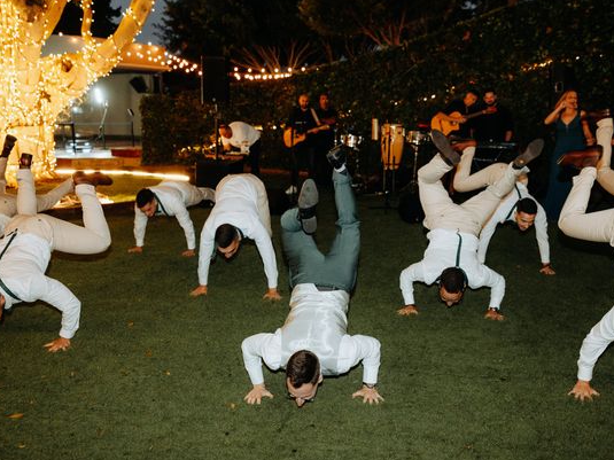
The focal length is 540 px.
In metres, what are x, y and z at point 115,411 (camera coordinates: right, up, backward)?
(-1.28, -1.21, -3.60)

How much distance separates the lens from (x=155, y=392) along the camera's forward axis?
381cm

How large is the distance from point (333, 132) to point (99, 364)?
756cm

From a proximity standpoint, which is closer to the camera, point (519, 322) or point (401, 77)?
point (519, 322)

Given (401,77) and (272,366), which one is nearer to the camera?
(272,366)

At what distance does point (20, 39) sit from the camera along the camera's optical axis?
33.3ft

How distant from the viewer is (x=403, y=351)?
4.33 metres

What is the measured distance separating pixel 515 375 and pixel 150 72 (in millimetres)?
20684

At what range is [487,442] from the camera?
3237 mm

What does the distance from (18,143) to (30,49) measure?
183 centimetres

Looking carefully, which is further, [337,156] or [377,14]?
[377,14]

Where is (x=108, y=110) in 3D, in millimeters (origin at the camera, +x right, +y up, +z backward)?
(-9732, 5855, -26430)

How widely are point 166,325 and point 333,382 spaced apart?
1747 millimetres

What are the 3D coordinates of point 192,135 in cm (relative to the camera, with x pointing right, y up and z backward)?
(-347, 285, -1628)

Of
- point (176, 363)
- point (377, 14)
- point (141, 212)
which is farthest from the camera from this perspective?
point (377, 14)

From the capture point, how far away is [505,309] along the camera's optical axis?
200 inches

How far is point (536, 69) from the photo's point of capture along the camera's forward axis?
9.03m

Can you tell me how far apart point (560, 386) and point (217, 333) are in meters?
2.75

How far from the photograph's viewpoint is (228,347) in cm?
445

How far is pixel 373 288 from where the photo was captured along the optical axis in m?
5.68

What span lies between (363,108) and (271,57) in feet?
48.3

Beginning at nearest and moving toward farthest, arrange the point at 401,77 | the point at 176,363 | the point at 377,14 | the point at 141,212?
the point at 176,363 < the point at 141,212 < the point at 401,77 < the point at 377,14

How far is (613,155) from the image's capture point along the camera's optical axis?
26.6 feet
